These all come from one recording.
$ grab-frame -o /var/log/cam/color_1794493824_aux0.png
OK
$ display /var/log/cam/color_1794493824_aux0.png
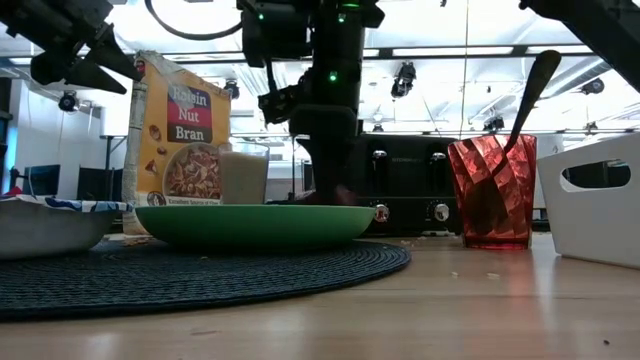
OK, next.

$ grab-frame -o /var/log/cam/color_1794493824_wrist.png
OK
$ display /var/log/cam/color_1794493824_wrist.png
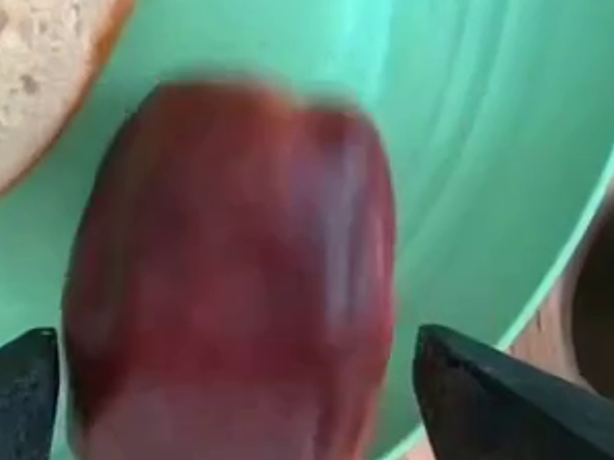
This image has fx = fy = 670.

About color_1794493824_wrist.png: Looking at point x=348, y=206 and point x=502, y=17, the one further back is point x=502, y=17.
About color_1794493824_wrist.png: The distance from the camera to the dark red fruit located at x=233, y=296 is 3.8 in.
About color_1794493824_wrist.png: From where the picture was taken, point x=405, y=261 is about 6.2 in away.
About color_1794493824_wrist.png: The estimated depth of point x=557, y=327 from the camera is 8.3 in.
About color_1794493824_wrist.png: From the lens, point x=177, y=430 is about 4.0 in away.
